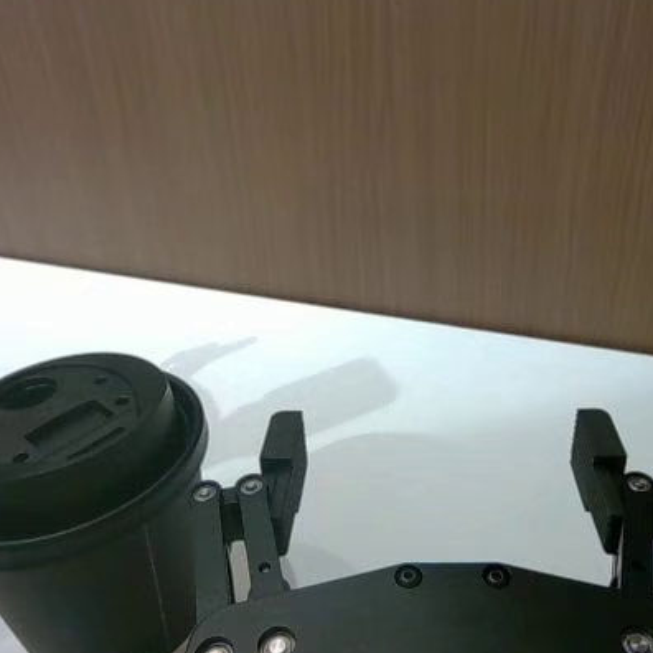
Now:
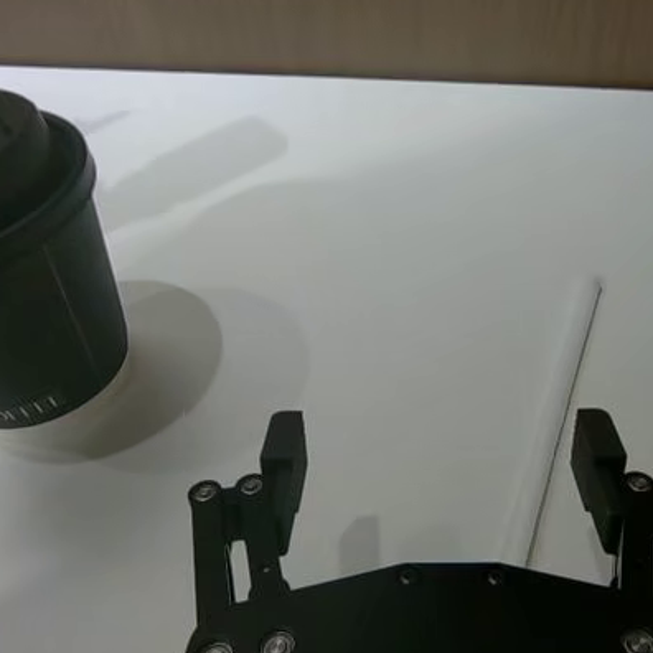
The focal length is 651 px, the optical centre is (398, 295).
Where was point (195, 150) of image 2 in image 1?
[310, 386]
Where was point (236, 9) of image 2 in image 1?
[368, 257]
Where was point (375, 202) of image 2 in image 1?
[475, 466]
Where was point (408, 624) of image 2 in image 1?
on the gripper
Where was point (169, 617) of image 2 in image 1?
out of view
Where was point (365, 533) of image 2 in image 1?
out of view
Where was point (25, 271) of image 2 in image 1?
[122, 547]
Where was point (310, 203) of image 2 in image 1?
[410, 459]
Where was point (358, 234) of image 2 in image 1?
[453, 502]
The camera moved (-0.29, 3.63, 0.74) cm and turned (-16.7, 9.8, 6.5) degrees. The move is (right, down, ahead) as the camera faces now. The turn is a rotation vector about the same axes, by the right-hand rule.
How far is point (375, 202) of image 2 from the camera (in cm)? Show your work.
Same point in image 1: (475, 466)
Lens distortion: small
Without the rotation = (475, 466) rotated by (16.7, -9.8, -6.5) degrees = (370, 269)
Shift in y = 269 − 202 = 67 px
Pixels from centre = 269 − 295 = -26 px
Depth = (focal length × move down − pixels from centre × move ahead) ÷ shift = (651 × 3.63 − (-26) × 0.74) ÷ 67 = (2363.13 − (-19.24)) ÷ 67 = 2382.37 ÷ 67 = 35.6 cm
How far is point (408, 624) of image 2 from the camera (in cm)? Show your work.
Same point in image 1: it moves with the camera, so can't triangulate
Depth by eye ≈ 10.8 cm
